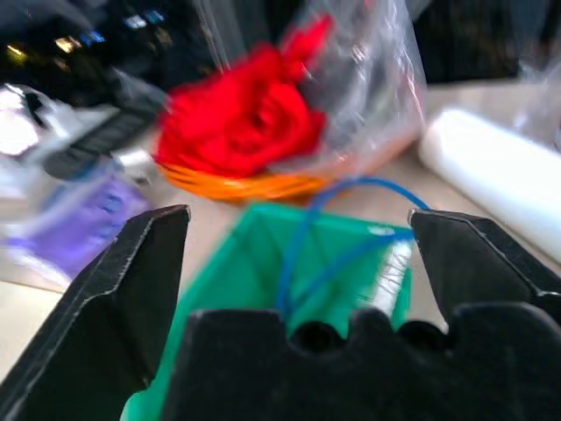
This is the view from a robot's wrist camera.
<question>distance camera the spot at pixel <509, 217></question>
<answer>~8.4 in</answer>
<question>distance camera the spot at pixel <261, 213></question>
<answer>~9.3 in</answer>
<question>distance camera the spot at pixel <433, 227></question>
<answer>~3.5 in</answer>
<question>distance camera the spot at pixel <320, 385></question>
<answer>~1.7 in</answer>
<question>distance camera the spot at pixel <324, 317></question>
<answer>~8.4 in</answer>
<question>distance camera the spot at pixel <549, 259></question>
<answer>~8.0 in</answer>
